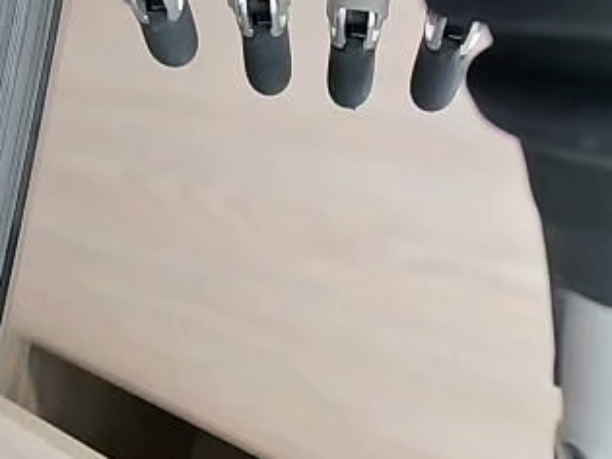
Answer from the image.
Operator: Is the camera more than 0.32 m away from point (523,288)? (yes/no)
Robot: yes
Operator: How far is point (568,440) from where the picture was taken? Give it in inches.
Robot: roughly 3.2 in
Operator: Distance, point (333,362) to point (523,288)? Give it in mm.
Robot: roughly 159 mm
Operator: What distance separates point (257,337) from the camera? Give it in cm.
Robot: roughly 52.1 cm
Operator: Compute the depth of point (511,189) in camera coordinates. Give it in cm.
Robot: roughly 41.6 cm
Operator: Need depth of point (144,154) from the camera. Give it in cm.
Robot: roughly 60.6 cm
